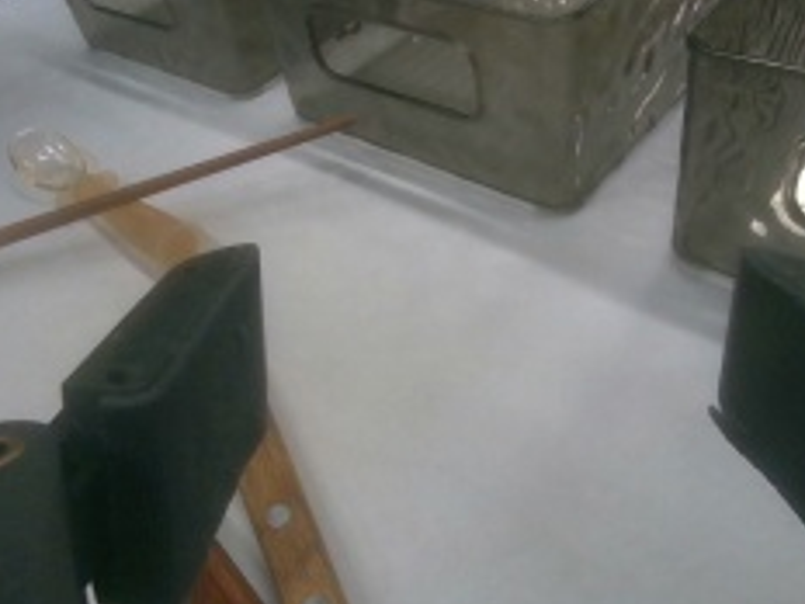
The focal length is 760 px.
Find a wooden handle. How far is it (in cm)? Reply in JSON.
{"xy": [310, 595], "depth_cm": 17.0}
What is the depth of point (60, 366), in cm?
25.3
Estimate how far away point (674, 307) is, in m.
0.23
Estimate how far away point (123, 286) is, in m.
0.28
